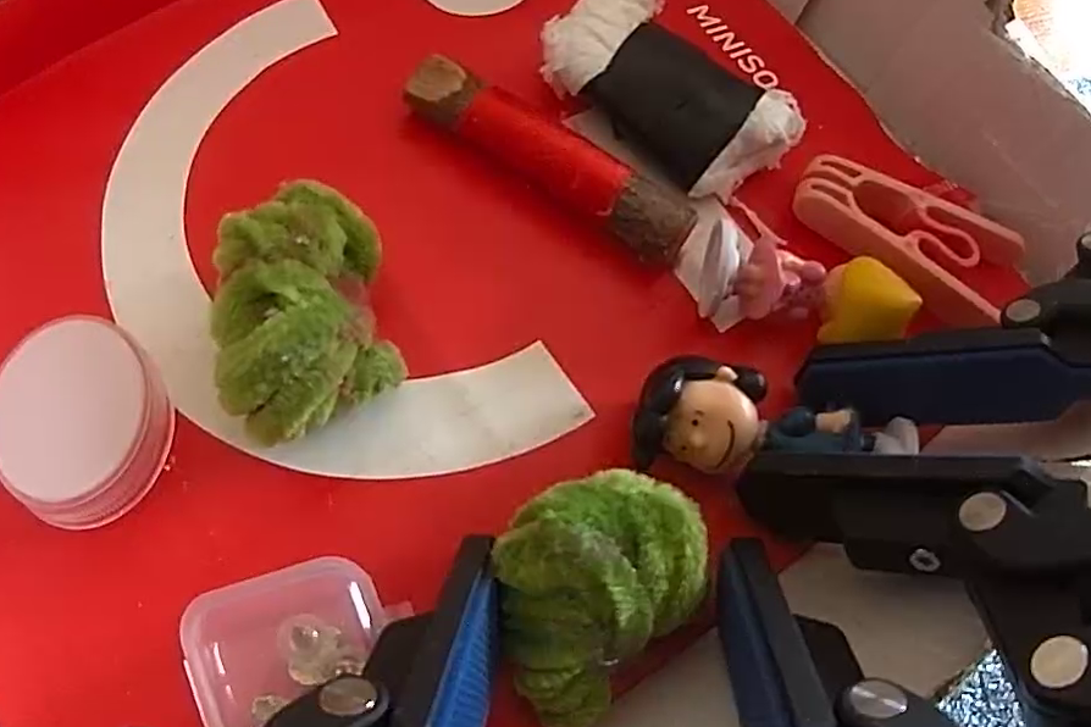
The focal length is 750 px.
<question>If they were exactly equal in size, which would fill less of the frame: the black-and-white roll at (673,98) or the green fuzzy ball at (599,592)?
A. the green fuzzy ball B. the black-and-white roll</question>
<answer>B. the black-and-white roll</answer>
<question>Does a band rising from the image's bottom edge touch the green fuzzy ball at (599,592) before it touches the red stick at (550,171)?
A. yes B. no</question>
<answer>A. yes</answer>
